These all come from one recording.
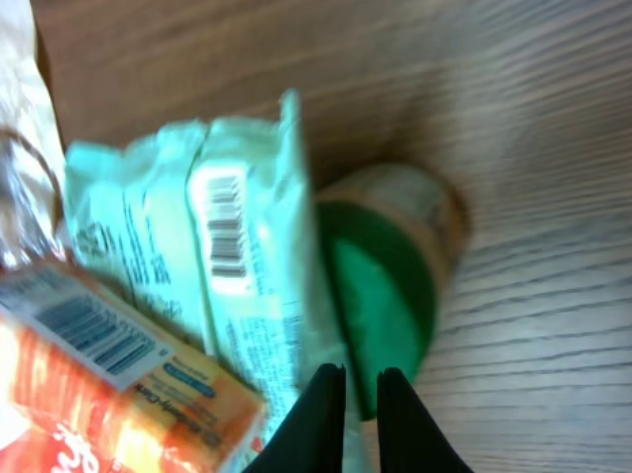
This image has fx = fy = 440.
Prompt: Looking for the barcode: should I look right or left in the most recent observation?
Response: left

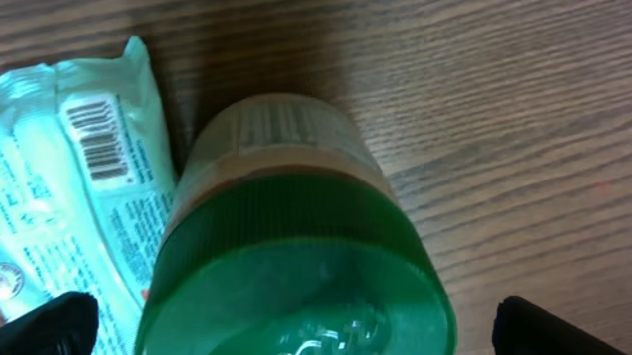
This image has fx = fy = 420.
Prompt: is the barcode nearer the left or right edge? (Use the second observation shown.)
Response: left

